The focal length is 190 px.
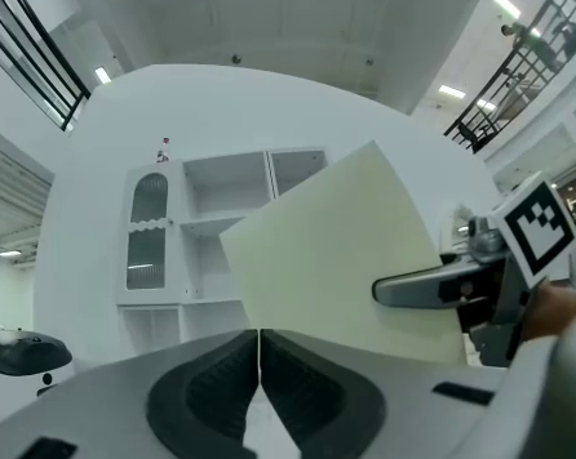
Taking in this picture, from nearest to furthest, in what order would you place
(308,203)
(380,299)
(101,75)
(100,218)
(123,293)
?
(380,299) → (308,203) → (123,293) → (100,218) → (101,75)

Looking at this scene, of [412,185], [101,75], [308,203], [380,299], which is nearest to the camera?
[380,299]

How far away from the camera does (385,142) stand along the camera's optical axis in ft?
4.353

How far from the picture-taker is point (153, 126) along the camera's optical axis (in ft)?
3.807

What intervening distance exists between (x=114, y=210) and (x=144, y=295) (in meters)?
0.736

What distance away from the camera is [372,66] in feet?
11.949

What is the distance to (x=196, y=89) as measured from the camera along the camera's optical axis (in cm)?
133.2

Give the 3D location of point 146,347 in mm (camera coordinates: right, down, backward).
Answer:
(-633, 559, -670)

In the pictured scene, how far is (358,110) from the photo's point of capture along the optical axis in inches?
55.74

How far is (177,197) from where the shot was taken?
0.732 metres

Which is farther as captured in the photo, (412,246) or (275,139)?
(275,139)

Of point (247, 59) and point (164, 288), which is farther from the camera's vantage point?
point (247, 59)

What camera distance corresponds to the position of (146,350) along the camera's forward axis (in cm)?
66.3

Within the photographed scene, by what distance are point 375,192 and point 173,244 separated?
2.354 feet

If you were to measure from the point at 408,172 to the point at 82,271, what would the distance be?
2.237 meters

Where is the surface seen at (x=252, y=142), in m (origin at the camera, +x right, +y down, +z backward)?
(-0.218, -0.569, -1.185)

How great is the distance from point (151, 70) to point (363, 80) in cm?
447.6

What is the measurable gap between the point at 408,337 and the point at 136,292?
0.828m

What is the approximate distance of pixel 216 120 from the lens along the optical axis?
4.016 ft

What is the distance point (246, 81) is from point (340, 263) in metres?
1.815

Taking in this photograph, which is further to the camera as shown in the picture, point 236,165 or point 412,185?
point 412,185

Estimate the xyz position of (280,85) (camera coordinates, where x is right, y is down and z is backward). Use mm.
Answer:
(-22, -1206, -1424)

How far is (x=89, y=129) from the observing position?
43.85 inches
